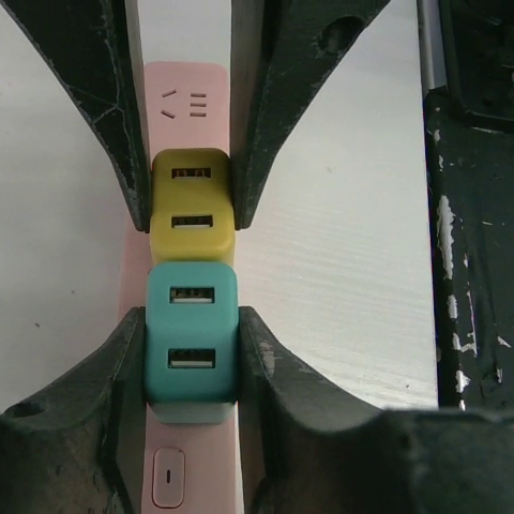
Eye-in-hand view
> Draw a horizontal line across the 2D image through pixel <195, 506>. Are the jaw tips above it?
Yes.
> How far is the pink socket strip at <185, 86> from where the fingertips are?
13 centimeters.
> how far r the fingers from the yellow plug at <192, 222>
3 centimeters.
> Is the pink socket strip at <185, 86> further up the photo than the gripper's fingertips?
Yes.
